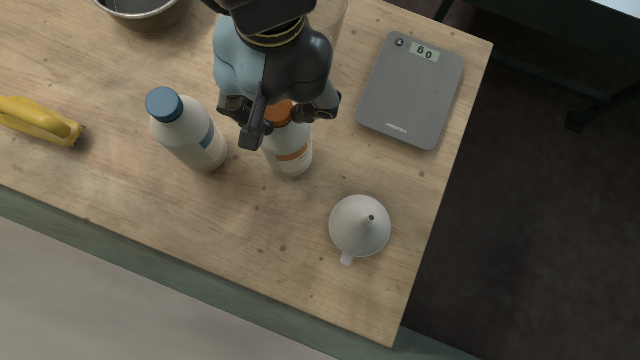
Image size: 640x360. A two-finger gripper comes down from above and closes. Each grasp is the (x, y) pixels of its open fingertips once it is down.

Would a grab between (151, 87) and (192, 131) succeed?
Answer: Yes

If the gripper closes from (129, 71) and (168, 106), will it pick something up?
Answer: No

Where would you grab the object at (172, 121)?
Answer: [[147, 121], [180, 90]]

